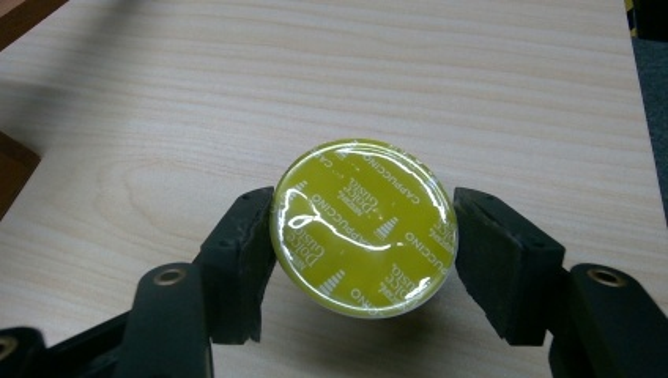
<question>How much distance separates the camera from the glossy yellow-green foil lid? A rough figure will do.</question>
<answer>3 inches</answer>
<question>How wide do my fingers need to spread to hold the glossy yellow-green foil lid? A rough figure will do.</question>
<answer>2 inches</answer>
